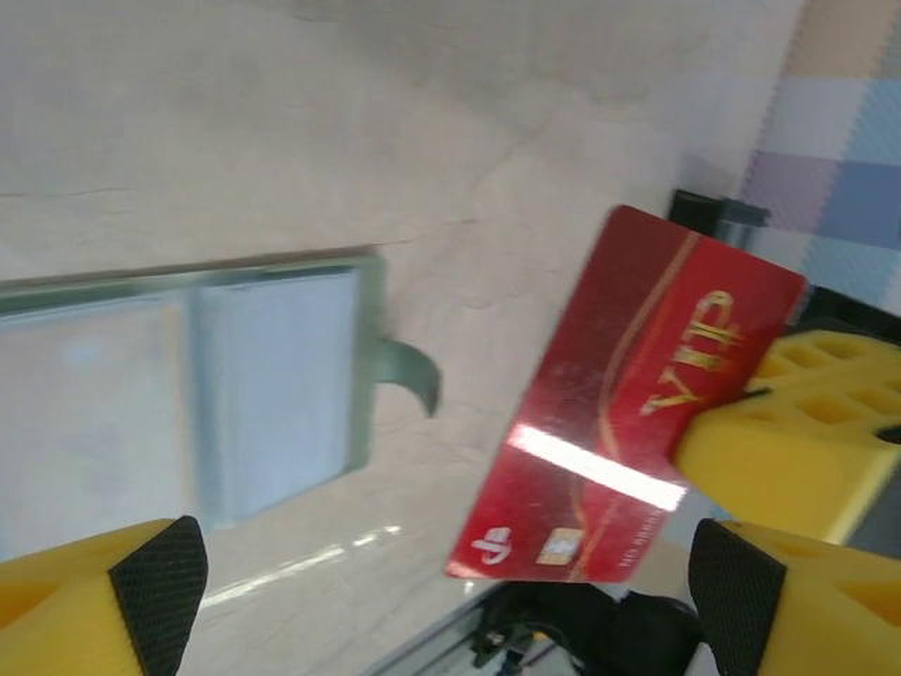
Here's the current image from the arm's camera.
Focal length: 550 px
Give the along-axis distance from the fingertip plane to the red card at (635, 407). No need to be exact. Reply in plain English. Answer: Only counting the approach direction, the red card at (635, 407) is forward of the fingertip plane by 0.03 m.
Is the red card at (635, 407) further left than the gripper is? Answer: Nope
